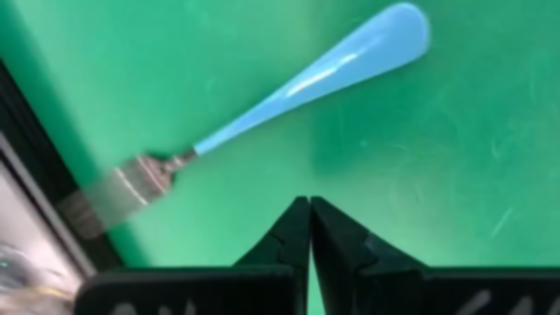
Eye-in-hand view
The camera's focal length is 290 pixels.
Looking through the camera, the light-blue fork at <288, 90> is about 10 centimetres away.
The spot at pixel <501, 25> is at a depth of 8 centimetres.
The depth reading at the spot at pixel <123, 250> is 17 centimetres.
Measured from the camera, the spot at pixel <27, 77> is 13 centimetres away.
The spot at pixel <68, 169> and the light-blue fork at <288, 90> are 12 centimetres apart.
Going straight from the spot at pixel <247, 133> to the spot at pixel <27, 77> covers 11 centimetres.
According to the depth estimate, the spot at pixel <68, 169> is 15 centimetres from the camera.
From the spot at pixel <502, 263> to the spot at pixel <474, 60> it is 8 centimetres.
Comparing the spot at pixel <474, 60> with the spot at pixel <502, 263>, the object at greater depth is the spot at pixel <502, 263>.
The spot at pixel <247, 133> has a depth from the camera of 12 centimetres.
